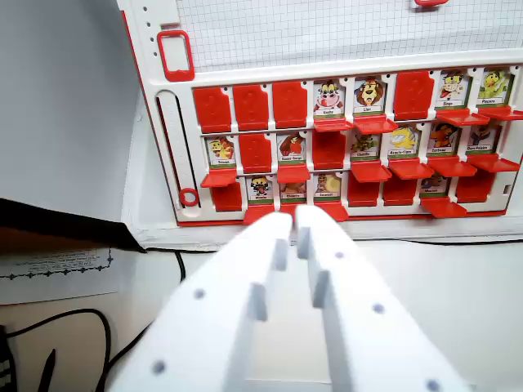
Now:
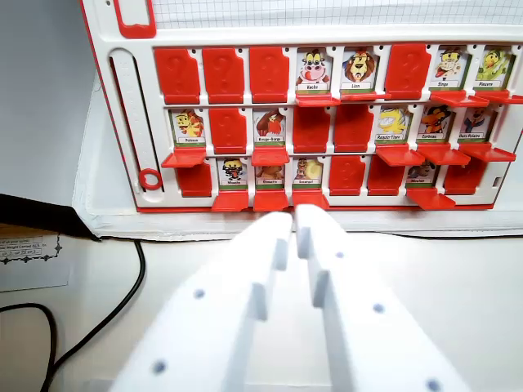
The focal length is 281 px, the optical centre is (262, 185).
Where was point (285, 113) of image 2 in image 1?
[305, 136]
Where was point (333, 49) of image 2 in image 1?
[345, 80]
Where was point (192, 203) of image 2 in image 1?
[225, 217]
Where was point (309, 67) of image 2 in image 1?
[324, 95]
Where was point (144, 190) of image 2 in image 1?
[183, 207]
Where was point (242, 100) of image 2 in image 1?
[267, 126]
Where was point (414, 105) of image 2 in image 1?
[422, 124]
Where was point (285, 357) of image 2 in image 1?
[313, 356]
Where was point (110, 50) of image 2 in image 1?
[157, 91]
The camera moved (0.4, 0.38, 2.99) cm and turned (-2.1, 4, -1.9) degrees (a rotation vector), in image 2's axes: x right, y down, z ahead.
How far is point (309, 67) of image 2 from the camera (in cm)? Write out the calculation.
In image 1: (324, 95)
Lens distortion: small
Without the rotation = (324, 95) rotated by (2.1, -4, 1.9) degrees = (307, 87)
Shift in y = 87 - 67 = 20 px
Pixels from centre = 87 - 185 = -98 px
Depth = (focal length * move down - pixels from centre * move ahead) / shift = (281 * 0.38 - (-98) * 2.99) / 20 = (106.78 - (-293.02)) / 20 = 399.8 / 20 = 20.0 cm
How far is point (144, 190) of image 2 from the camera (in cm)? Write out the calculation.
In image 1: (183, 207)
Lens distortion: small
Without the rotation = (183, 207) rotated by (2.1, -4, 1.9) degrees = (161, 194)
Shift in x = 161 - 144 = 17 px
Pixels from centre = 161 - 262 = -101 px
Depth = (focal length * move right - pixels from centre * move ahead) / shift = (281 * 0.4 - (-101) * 2.99) / 17 = (112.4 - (-301.99)) / 17 = 414.39 / 17 = 24.4 cm
